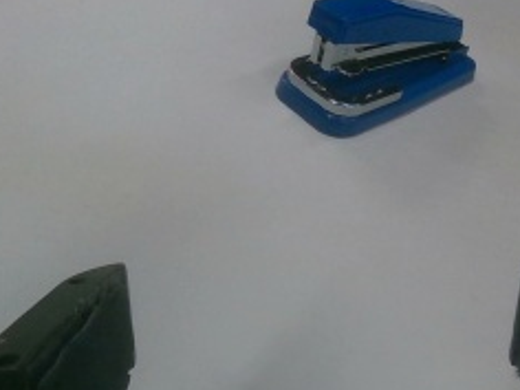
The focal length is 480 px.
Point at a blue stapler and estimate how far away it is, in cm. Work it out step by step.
Position in the image: (386, 60)
Edge pixels: (276, 92), (455, 17)
Apparent span = √((455 − 276)² + (92 − 17)²) = 194 px
Actual span ≈ 11.5 cm
Distance from the camera = focal length × actual span / apparent span = 480 × 11.5 / 194 = 28.5 cm
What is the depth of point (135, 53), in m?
0.281
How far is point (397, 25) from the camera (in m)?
0.246
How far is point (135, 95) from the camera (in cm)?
25.5
